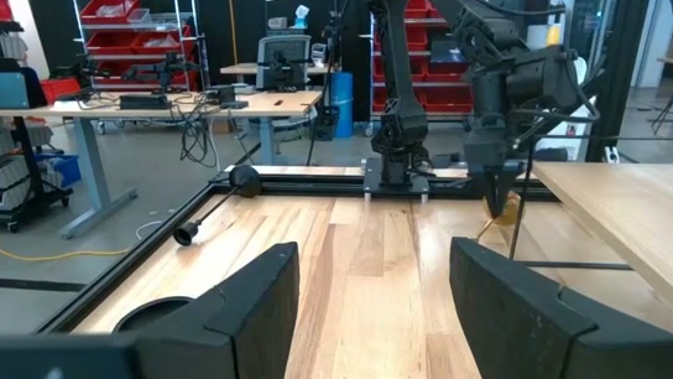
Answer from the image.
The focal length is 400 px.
Judging from the image, how far is point (217, 222) from point (22, 67)?
(a) 0.6 meters
(b) 1.5 meters
(c) 2.4 meters
(d) 1.0 meters
Answer:
c
How far is point (217, 222) from where the picture was taken?
(a) 0.5 meters
(b) 0.7 meters
(c) 0.2 meters
(d) 0.3 meters
Answer:
b
Estimate the real-world distance between point (235, 77) and point (444, 377).
(a) 4.7 meters
(b) 6.9 meters
Answer:
a
Tell me if point (385, 315) is nearer to the camera than 1 meter.
(a) No
(b) Yes
Answer:
b
For this image, determine the depth of point (452, 136).
(a) 2.2 meters
(b) 4.3 meters
Answer:
b
Estimate the camera's range to point (444, 377).
(a) 0.4 meters
(b) 0.3 meters
(c) 0.2 meters
Answer:
a
From the camera's point of view, which is nearer: point (68, 224) or point (235, 77)?
(a) point (235, 77)
(b) point (68, 224)
Answer:
b
Could you check if point (22, 67) is closer to the camera than 4.7 meters?
(a) Yes
(b) No
Answer:
a
